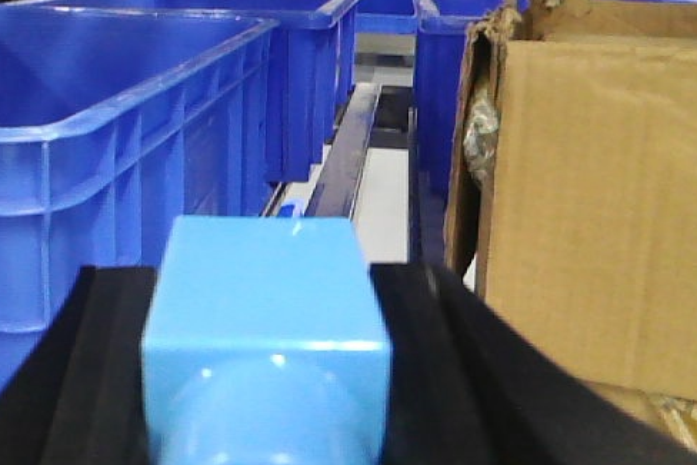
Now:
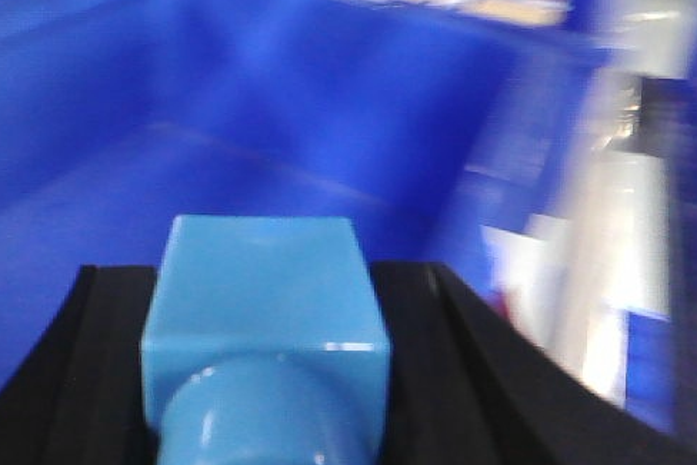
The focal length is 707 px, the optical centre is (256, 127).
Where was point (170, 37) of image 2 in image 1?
out of view
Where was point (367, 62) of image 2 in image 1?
[148, 63]
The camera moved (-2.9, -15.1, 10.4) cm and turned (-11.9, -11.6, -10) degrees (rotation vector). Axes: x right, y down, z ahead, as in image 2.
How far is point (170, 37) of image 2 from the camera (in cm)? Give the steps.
In image 1: out of view, so can't triangulate
Depth by eye ≈ 60.4 cm
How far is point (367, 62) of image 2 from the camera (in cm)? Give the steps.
In image 1: (148, 63)
Lens distortion: small
Corrected for the turn = (148, 63) rotated by (11.9, 11.6, 10) degrees = (317, -95)
Parallax in y = -95 − 62 = -157 px
Pixels from centre = -95 − 127 = -222 px
Depth = (focal length × move down − pixels from centre × move ahead) / parallax = (707 × (-15.1) − (-222) × 10.4) / (-157) = (-10675.7 − (-2308.8)) / (-157) = -8366.9 / (-157) = 53.3 cm
